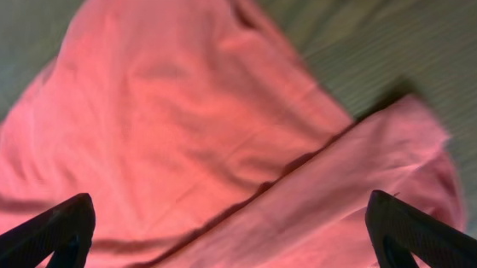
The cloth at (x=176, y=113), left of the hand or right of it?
My answer: left.
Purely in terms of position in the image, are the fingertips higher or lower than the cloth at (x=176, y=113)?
In the image, the fingertips appear lower than the cloth at (x=176, y=113).
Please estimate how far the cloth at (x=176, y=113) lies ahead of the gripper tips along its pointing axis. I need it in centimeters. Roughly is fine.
Something like 15 cm.
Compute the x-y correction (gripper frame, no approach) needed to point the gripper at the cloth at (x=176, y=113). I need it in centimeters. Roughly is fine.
It's 5 cm left and 3 cm down.
